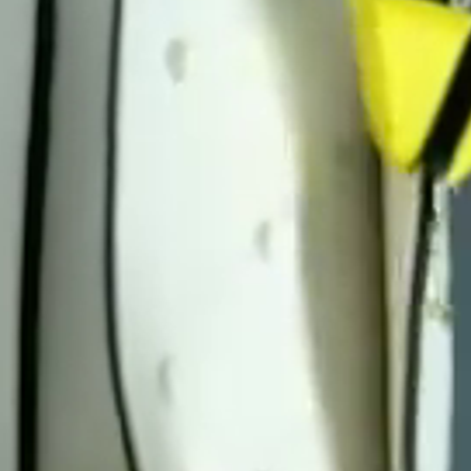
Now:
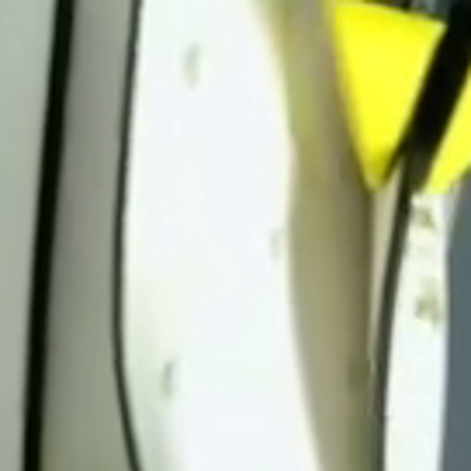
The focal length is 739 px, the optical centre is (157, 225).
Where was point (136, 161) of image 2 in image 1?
[127, 162]
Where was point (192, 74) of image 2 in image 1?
[184, 75]
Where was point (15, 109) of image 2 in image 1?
[7, 111]
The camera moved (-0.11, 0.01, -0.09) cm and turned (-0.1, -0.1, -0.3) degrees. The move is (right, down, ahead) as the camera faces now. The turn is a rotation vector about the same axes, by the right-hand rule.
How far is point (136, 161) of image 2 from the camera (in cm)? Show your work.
Match in image 1: (127, 162)
Lens distortion: small
Corrected for the turn = (127, 162) rotated by (0.1, 0.1, 0.3) degrees = (129, 161)
Shift in x = 129 - 136 = -7 px, too small to triangulate
Estimated depth ≈ 10.8 cm
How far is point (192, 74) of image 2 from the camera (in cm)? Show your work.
Match in image 1: (184, 75)
Lens distortion: small
Corrected for the turn = (184, 75) rotated by (0.1, 0.1, 0.3) degrees = (186, 74)
Shift in x = 186 - 192 = -6 px, too small to triangulate
Estimated depth ≈ 12.1 cm
